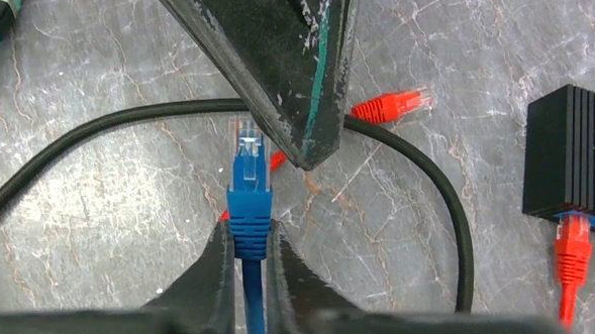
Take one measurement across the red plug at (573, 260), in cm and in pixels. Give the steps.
Physical size: about 5.0 cm
Edge pixels: (573, 214), (573, 317)
Size in the image = 317 - 214 = 103 px
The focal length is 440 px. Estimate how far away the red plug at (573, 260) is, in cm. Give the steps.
Depth = focal length * physical size / size in the image = 440 * 5.0 / 103 = 21.4 cm
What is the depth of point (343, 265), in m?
0.210
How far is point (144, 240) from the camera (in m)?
0.200
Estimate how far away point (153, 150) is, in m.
0.211
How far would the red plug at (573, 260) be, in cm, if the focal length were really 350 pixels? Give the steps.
Depth = focal length * physical size / size in the image = 350 * 5.0 / 103 = 17.0 cm
